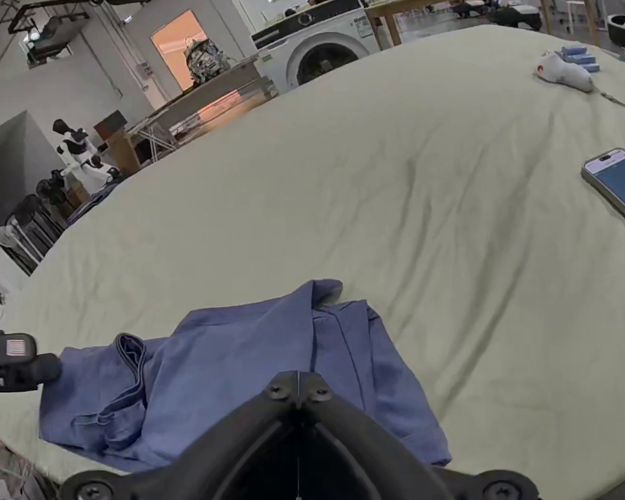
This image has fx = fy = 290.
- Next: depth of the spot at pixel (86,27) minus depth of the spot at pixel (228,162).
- 303.5 cm
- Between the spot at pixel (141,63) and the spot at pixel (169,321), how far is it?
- 697.6 cm
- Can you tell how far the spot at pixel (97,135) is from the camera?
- 438.4 cm
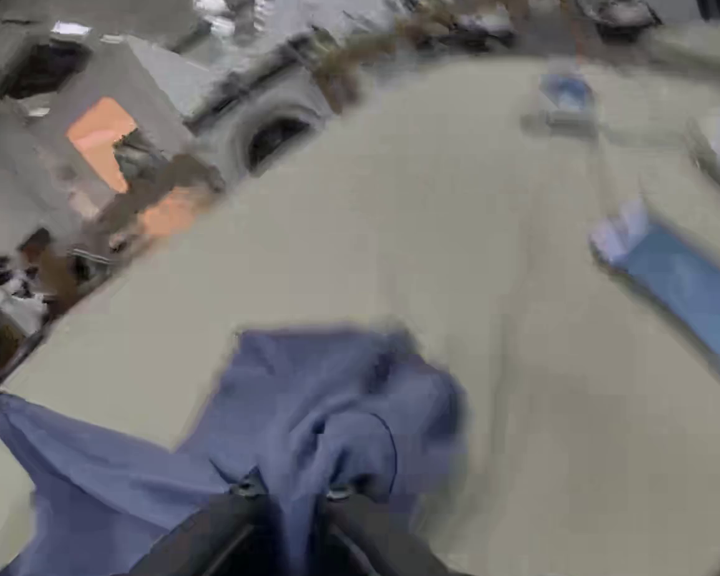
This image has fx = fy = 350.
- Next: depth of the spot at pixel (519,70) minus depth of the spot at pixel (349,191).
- 10.3 cm
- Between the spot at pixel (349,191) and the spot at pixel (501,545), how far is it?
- 52.2 cm
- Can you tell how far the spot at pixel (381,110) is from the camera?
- 89.0 cm
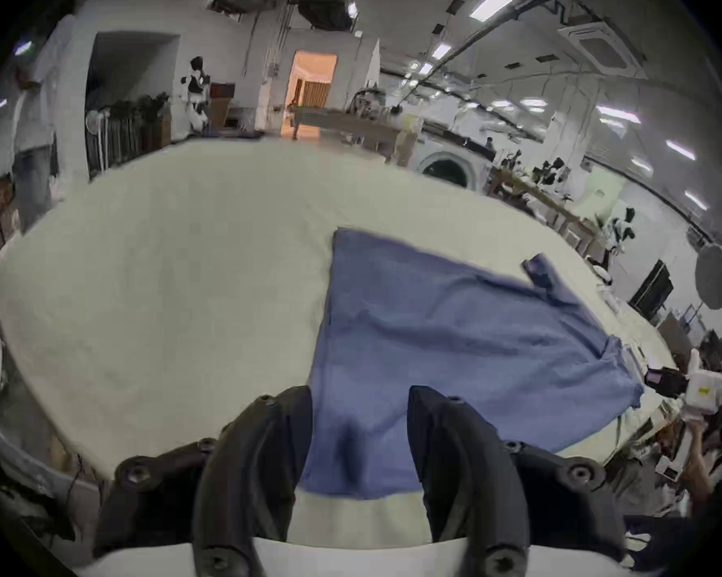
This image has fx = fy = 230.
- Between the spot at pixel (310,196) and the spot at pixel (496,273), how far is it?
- 38.1 cm
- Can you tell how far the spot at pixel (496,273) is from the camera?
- 38.4 cm
